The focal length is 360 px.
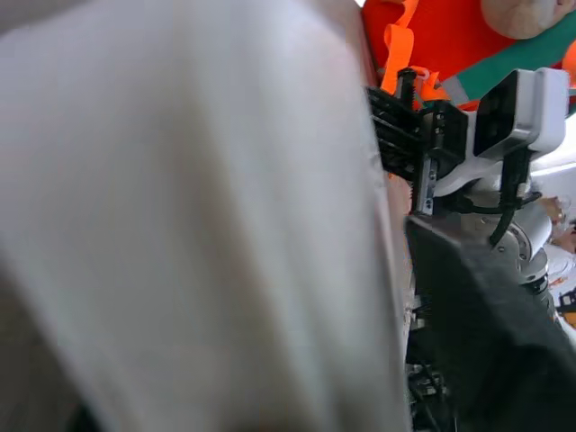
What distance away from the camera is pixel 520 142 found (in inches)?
7.08

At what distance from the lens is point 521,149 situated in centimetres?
18.5

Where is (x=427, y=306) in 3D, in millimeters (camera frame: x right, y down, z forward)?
(31, 20, 78)

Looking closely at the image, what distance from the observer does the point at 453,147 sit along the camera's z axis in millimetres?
206

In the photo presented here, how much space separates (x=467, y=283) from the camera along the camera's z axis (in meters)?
0.065

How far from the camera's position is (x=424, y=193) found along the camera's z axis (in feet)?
0.684

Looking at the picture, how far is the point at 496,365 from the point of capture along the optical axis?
5.9 cm

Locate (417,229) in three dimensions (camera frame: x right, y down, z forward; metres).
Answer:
(0.031, 0.003, 0.085)

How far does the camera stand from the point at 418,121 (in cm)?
21.4

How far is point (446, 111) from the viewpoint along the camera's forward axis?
0.208 meters

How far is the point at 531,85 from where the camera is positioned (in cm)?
17.8

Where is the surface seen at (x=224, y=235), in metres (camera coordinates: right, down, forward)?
(-0.018, 0.005, 0.100)
